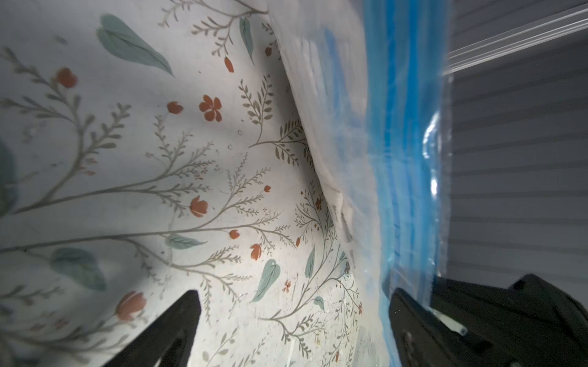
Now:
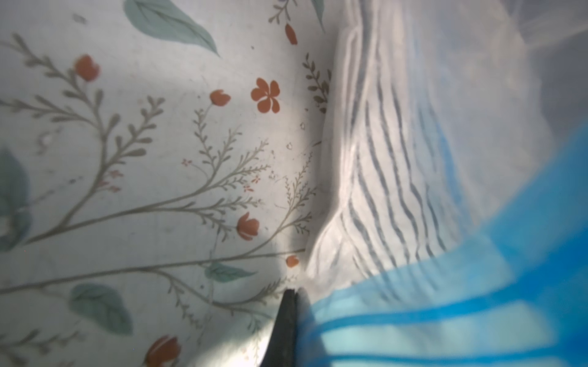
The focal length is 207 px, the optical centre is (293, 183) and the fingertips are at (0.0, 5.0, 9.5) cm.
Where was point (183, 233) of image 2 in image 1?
[147, 209]
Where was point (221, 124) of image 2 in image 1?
[176, 127]
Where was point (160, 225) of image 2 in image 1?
[127, 202]
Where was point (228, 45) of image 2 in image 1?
[180, 69]
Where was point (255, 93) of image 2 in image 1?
[202, 106]
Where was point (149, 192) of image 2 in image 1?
[118, 176]
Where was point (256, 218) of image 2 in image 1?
[205, 200]
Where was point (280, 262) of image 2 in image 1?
[224, 235]
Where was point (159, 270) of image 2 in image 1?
[127, 238]
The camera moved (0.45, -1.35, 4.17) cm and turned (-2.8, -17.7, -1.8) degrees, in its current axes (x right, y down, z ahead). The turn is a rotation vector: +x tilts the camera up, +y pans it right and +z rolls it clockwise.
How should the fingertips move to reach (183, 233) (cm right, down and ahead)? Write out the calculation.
Same point in image 1: (147, 209)
Lens distortion: small
Without the rotation = (147, 209) rotated by (2.8, 17.7, 1.8) degrees = (228, 193)
Shift in x = 228 - 183 = 45 px
Pixels from centre = 228 - 293 = -65 px
Depth = (focal length * move right - pixels from centre * move ahead) / shift = (207 * 0.45 - (-65) * 4.17) / 45 = (93.15 - (-271.05)) / 45 = 364.2 / 45 = 8.1 cm
Right of the camera ≈ -4.3 cm
Down from the camera ≈ 1.8 cm
From the fingertips = (right, down, depth) - fingertips = (-4.3, 1.8, 8.1) - (0.0, 5.0, 9.5) = (-4.3, -3.2, -1.4) cm
Between the fingers? no
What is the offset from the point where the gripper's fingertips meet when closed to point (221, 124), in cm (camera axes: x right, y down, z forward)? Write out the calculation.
Same point in image 1: (176, 127)
Lens distortion: small
Without the rotation = (176, 127) rotated by (2.8, 17.7, 1.8) degrees = (251, 120)
Shift in x = 251 - 221 = 30 px
Pixels from centre = 251 - 293 = -42 px
Depth = (focal length * move right - pixels from centre * move ahead) / shift = (207 * 0.45 - (-42) * 4.17) / 30 = (93.15 - (-175.14)) / 30 = 268.29 / 30 = 8.9 cm
Right of the camera = (x - centre x) * depth / focal length = (221 - 293) * 8.9 / 207 = -3.1 cm
Down from the camera = (y - centre y) * depth / focal length = (124 - 183) * 8.9 / 207 = -2.5 cm
From the fingertips = (right, down, depth) - fingertips = (-3.1, -2.5, 8.9) - (0.0, 5.0, 9.5) = (-3.1, -7.5, -0.6) cm
Between the fingers? no
